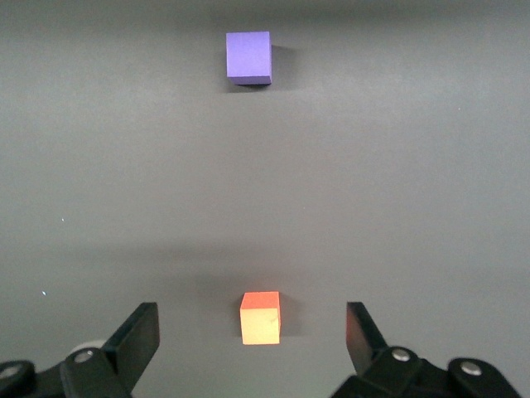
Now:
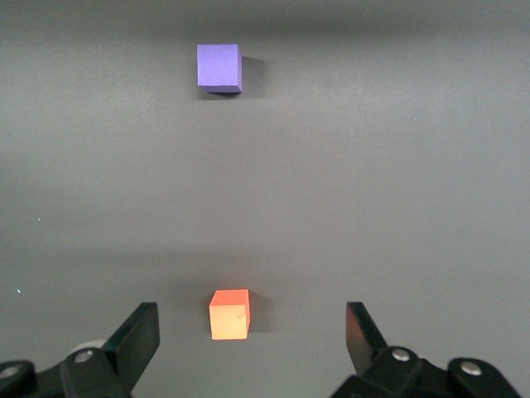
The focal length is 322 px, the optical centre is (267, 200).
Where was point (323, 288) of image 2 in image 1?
[358, 289]
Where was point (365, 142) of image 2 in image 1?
[404, 134]
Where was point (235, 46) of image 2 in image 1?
[267, 34]
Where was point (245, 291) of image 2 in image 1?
[275, 293]
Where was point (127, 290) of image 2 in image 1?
[153, 293]
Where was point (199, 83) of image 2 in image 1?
[229, 74]
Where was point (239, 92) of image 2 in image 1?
[269, 83]
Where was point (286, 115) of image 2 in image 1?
[319, 107]
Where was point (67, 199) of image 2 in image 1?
[90, 199]
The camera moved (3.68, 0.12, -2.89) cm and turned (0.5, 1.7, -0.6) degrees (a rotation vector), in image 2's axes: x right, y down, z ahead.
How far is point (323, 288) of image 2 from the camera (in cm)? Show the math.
Same point in image 1: (358, 289)
Lens distortion: small
With the camera's turn undone = (358, 289) rotated by (-0.5, -1.7, 0.6) degrees = (347, 292)
Parallax in x = 347 - 323 = 24 px
Pixels from centre = 347 - 267 = 80 px
Depth = (focal length * move right - pixels from centre * move ahead) / parallax = (322 * 3.68 - 80 * (-2.89)) / 24 = (1184.96 - (-231.2)) / 24 = 1416.16 / 24 = 59.0 cm
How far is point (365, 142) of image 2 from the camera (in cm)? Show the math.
Same point in image 1: (404, 134)
Lens distortion: small
With the camera's turn undone = (404, 134) rotated by (-0.5, -1.7, 0.6) degrees = (393, 139)
Parallax in x = 393 - 365 = 28 px
Pixels from centre = 393 - 267 = 126 px
Depth = (focal length * move right - pixels from centre * move ahead) / parallax = (322 * 3.68 - 126 * (-2.89)) / 28 = (1184.96 - (-364.14)) / 28 = 1549.1 / 28 = 55.3 cm
